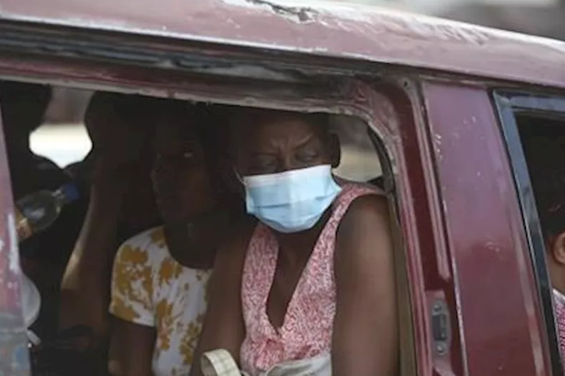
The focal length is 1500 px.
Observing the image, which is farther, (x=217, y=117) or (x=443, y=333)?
(x=217, y=117)

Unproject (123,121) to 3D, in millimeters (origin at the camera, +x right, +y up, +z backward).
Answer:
(-390, 162, -3682)

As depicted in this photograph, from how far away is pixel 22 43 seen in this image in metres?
2.19

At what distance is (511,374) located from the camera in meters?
2.54

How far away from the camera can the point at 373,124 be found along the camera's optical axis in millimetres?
2597

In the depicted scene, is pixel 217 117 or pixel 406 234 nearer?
pixel 406 234

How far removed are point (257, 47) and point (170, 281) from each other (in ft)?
4.09

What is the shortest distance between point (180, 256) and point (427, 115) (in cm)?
113

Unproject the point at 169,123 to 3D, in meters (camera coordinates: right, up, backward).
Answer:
(-0.26, 0.15, -3.51)

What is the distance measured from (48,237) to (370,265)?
1475 millimetres

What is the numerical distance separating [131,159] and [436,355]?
4.72ft

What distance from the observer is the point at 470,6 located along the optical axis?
15981mm

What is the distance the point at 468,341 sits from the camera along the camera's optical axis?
251 cm

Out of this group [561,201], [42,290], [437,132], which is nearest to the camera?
[437,132]

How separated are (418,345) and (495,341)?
0.13 metres

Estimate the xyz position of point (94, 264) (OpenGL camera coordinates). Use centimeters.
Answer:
(-47, -19, -372)

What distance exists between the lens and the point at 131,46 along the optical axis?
7.50ft

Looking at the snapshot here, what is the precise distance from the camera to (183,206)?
3509 millimetres

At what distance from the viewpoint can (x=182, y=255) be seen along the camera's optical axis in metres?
3.55

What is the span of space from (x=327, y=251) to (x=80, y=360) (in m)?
1.09

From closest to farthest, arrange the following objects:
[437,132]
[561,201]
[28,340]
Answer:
[28,340], [437,132], [561,201]

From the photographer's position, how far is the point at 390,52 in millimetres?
2531

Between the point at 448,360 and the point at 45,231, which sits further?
the point at 45,231
